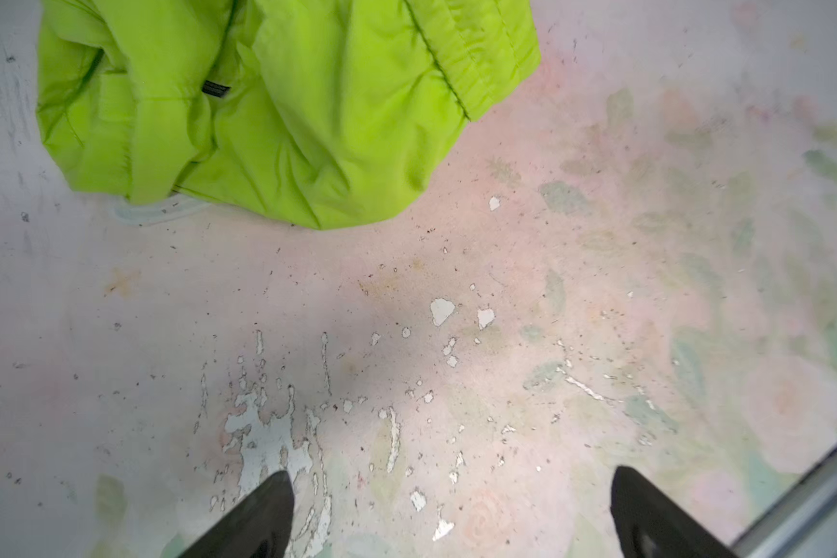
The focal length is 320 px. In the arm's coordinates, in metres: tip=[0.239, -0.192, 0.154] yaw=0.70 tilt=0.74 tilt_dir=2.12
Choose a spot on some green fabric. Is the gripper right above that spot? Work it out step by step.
Green fabric: at (362, 68)
Going straight down, the gripper lands at: (420, 426)
Offset right in the image ≈ -0.040 m
Offset up in the image ≈ 0.172 m
Image right, in the arm's axes = (cos(yaw), sin(yaw)) = (cos(0.70), sin(0.70)) = (0.765, 0.644)
Image up, in the arm's axes = (-sin(yaw), cos(yaw)) = (-0.644, 0.765)
Move = offset right × image right + offset up × image up = -0.040 × (0.765, 0.644) + 0.172 × (-0.644, 0.765) = (-0.141, 0.106) m
Target = tip + move = (0.239, -0.192) + (-0.141, 0.106) = (0.098, -0.086) m
Distance to move = √((-0.141)² + 0.106²) = 0.176 m
Lined up (within 0.02 m)? 0.176 ≥ 0.02, so no
